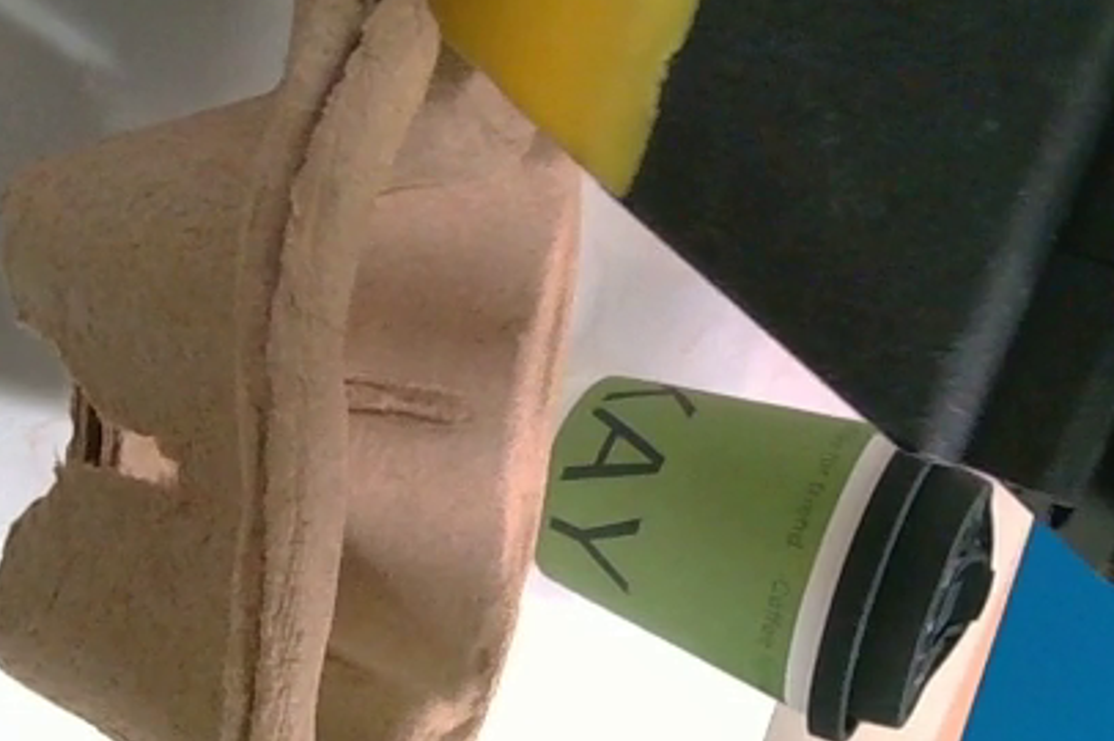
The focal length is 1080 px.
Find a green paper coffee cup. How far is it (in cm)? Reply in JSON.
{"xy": [808, 555], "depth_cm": 25.9}
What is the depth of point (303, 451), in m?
0.085
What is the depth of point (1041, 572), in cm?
80.3
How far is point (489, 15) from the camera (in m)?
0.101
